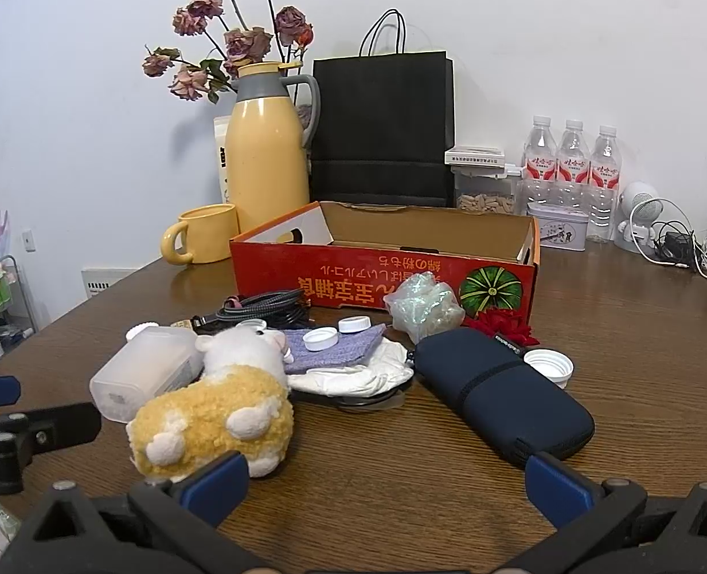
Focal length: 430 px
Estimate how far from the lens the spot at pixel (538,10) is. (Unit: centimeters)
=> Roughly 63.6 cm.
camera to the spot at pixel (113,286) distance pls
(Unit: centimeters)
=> Somewhere near 60.0 cm.
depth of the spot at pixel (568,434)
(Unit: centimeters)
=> Depth: 22.1 cm.
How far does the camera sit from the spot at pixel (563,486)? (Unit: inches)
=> Somewhere near 3.7 in.
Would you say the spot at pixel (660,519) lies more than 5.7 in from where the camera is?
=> nope
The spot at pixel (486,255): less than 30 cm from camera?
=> nope
